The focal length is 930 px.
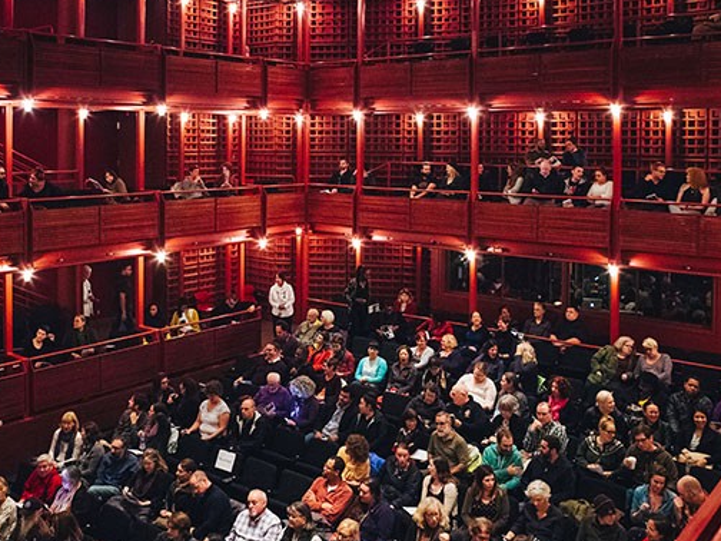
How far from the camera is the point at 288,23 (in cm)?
2413

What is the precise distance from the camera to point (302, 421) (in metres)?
14.1

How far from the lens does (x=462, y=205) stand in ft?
63.2

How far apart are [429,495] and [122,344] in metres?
8.29

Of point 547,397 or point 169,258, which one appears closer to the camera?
point 547,397

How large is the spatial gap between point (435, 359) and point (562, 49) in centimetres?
703

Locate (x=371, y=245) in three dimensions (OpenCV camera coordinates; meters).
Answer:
(0.26, -0.63, 23.41)

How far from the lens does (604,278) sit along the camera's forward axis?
65.6ft

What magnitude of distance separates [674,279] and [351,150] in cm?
876

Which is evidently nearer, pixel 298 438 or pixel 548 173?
pixel 298 438

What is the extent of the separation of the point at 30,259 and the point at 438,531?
31.3 feet

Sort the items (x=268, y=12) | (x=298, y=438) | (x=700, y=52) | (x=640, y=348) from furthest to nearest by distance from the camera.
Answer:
(x=268, y=12)
(x=640, y=348)
(x=700, y=52)
(x=298, y=438)

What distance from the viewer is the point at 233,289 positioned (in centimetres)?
2413

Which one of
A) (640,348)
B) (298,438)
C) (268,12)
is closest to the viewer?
(298,438)

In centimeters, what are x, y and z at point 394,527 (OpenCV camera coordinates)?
(37, 288, 1043)

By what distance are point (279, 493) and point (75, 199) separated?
7.96m

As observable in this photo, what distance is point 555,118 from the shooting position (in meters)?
21.3

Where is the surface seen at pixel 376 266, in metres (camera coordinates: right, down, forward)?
(0.41, -0.09, 23.37)

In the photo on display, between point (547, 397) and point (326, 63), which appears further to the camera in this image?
point (326, 63)

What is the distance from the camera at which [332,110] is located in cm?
2141

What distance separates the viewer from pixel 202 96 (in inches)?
767

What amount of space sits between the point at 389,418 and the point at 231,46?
39.9 ft

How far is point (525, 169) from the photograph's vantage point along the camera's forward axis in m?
18.9
